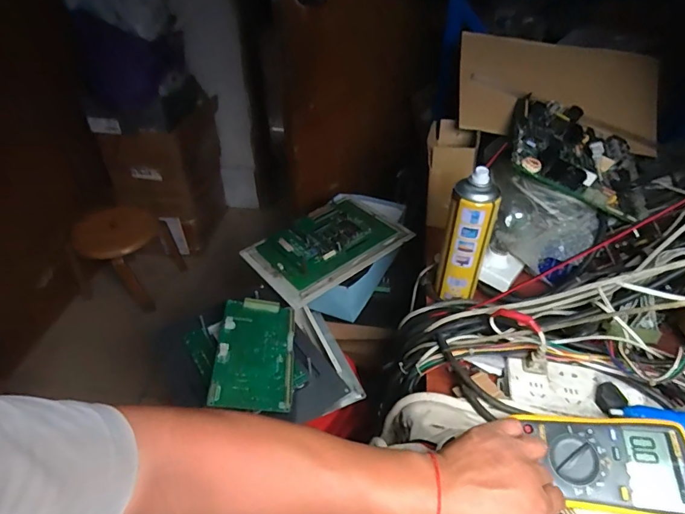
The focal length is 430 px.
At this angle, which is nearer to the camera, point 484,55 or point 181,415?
point 181,415

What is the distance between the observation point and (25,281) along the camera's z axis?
1.184 meters

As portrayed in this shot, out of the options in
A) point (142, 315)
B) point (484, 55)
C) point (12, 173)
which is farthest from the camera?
point (142, 315)

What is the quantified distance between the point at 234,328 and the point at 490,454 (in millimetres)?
468

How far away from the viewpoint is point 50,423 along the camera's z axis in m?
0.272

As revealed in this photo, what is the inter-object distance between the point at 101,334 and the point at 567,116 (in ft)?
4.919

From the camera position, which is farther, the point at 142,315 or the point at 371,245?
the point at 142,315

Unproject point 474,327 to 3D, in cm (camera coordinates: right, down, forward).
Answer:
(18.5, 9.7, 59.9)

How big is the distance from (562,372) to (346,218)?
1.737 feet

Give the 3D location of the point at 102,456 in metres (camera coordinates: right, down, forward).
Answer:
(-0.148, 0.123, 0.276)

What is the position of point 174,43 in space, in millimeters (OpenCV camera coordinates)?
(-485, -621, 1264)

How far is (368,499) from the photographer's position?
33.9 cm

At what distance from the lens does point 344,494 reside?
33.8 cm

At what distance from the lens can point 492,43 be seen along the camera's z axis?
0.773m

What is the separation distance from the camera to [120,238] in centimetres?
133.8

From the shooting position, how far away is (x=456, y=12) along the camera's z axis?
929 mm

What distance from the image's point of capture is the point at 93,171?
143.4 centimetres

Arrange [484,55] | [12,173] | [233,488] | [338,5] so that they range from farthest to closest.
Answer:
[12,173], [338,5], [484,55], [233,488]

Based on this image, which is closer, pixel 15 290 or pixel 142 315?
pixel 15 290

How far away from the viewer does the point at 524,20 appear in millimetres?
993

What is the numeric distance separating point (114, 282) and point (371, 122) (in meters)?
1.039

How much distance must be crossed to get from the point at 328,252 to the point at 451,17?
599 mm

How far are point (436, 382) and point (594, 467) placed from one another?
199 mm
